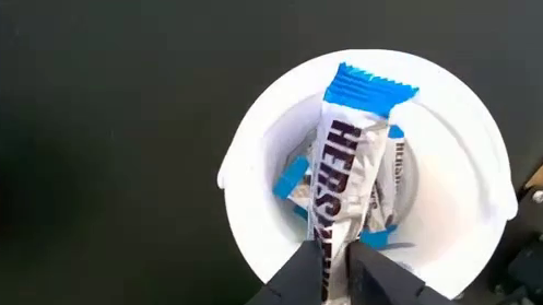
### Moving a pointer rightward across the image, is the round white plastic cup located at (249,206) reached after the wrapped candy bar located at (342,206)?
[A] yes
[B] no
B

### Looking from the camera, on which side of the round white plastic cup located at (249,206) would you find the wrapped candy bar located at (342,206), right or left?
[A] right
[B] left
A

